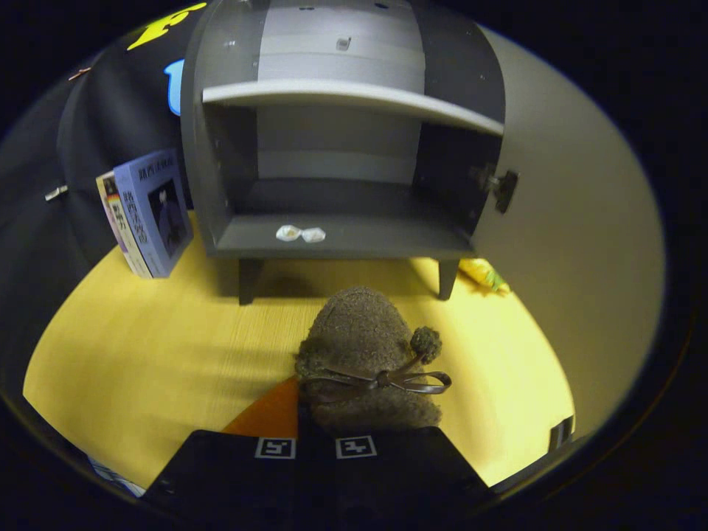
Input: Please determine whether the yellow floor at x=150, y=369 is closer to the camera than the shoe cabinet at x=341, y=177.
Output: Yes.
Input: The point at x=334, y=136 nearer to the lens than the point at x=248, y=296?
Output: No.
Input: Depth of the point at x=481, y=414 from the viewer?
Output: 22.3 cm.
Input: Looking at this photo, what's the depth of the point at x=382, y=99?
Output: 18.4 cm.
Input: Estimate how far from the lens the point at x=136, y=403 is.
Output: 15.8 cm.
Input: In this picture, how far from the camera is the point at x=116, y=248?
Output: 38.6 cm.
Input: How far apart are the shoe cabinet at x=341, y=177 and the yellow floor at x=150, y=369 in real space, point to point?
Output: 53.5 cm.
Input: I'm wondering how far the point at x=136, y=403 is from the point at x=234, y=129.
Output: 45.9 cm.
